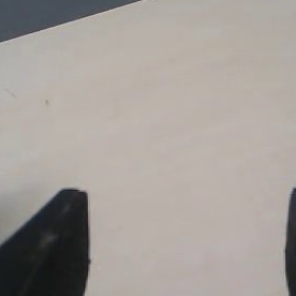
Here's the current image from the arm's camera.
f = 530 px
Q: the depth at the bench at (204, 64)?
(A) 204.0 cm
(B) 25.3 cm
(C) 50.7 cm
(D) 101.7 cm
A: C
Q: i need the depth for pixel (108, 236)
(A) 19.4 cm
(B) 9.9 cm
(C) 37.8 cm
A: C
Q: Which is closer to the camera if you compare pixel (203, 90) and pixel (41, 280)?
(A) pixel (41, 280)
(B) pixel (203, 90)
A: A
